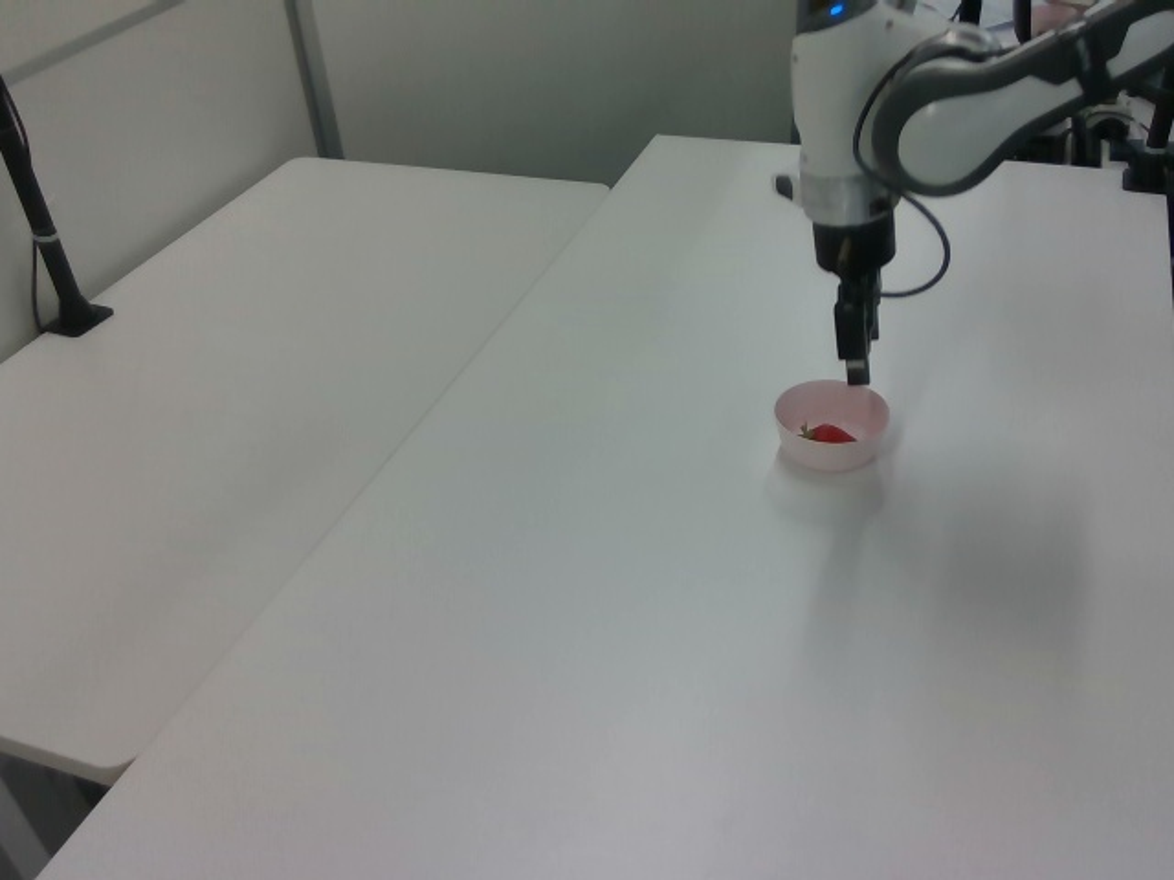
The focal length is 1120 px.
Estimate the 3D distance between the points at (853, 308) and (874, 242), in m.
0.06
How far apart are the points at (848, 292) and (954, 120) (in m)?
0.24
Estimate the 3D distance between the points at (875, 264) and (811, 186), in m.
0.10
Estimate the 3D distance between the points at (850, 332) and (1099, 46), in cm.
32.4
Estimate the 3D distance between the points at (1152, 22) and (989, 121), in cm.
12.3
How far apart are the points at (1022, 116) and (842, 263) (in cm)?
23.3
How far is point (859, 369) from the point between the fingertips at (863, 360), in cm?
5.8
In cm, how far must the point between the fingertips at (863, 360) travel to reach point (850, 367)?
5.9
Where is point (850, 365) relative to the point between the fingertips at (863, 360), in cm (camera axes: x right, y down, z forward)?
-2.6, 0.9, -5.4
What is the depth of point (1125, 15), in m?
0.79
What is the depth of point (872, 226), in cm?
102.2
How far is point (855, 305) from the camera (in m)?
1.03
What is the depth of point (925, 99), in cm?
84.8
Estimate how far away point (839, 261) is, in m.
1.04
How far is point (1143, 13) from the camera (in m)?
0.79
